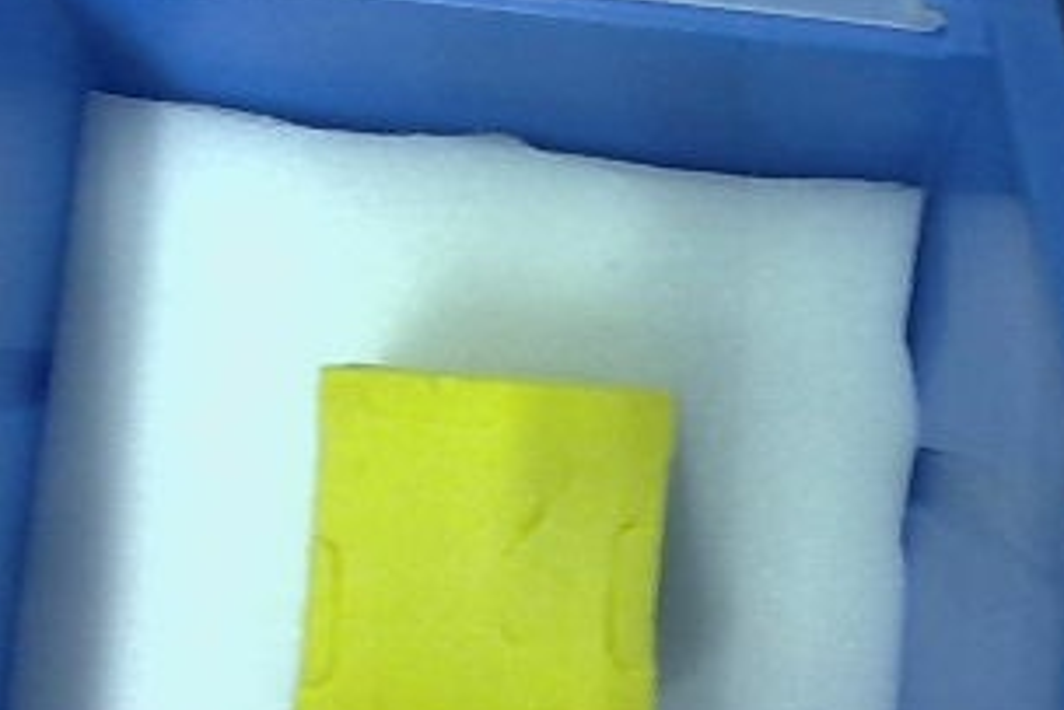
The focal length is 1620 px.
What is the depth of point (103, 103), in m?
0.33
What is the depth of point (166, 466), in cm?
32.6
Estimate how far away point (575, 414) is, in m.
0.27
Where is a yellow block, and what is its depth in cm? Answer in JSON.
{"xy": [491, 512], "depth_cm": 26.7}
